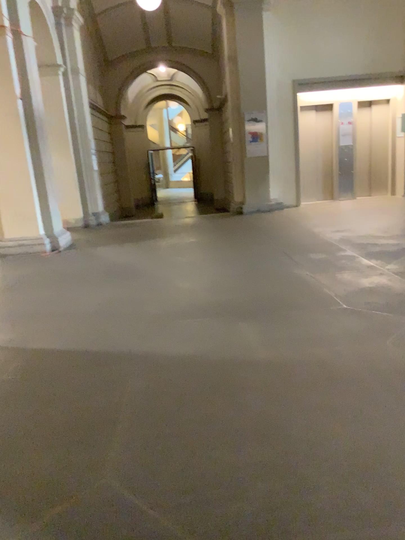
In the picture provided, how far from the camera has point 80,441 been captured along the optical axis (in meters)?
2.06

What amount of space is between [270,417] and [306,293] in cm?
193

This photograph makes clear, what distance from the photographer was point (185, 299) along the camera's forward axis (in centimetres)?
400

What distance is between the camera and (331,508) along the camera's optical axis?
1.56 meters

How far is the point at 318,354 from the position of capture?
2.73 meters

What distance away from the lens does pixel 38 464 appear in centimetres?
192

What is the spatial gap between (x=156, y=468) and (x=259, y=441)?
460 millimetres

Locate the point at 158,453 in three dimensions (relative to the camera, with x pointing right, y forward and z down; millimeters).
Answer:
(-186, 1922, 814)

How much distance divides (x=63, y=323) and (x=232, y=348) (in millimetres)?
1516

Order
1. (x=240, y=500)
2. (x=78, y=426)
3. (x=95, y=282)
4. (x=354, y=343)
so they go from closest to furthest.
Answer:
1. (x=240, y=500)
2. (x=78, y=426)
3. (x=354, y=343)
4. (x=95, y=282)

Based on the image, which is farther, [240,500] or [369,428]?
[369,428]

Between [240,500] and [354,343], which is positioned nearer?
[240,500]

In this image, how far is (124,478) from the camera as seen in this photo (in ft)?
5.86

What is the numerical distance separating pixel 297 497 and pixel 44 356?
201 cm

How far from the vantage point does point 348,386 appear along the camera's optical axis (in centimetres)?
233

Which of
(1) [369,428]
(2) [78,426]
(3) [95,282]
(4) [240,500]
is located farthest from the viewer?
(3) [95,282]

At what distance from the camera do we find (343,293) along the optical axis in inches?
151

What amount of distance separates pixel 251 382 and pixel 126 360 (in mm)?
859

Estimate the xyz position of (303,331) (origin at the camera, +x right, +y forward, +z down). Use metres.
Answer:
(0.71, 3.11, 0.47)

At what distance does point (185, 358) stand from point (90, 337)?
0.85 m

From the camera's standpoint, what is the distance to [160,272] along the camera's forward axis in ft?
16.3

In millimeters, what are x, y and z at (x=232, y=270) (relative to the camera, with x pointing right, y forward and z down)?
(328, 4820, 64)
